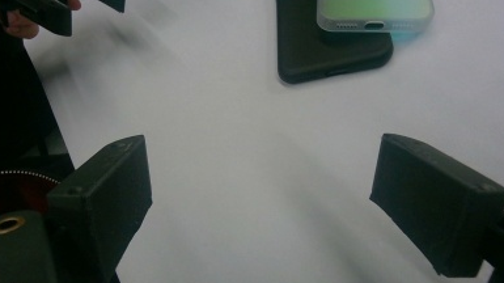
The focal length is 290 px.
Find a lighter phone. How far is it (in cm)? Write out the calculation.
Location: (375, 12)
Opposite edges: (317, 16), (432, 16)
Apparent size = 432 - 317 = 115 px
Physical size ~ 7.3 cm
Depth = focal length * physical size / apparent size = 290 * 7.3 / 115 = 18.4 cm
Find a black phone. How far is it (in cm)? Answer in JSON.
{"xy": [321, 54], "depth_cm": 20.0}
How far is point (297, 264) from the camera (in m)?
0.148
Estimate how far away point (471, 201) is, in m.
0.063
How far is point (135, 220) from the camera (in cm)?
8.7
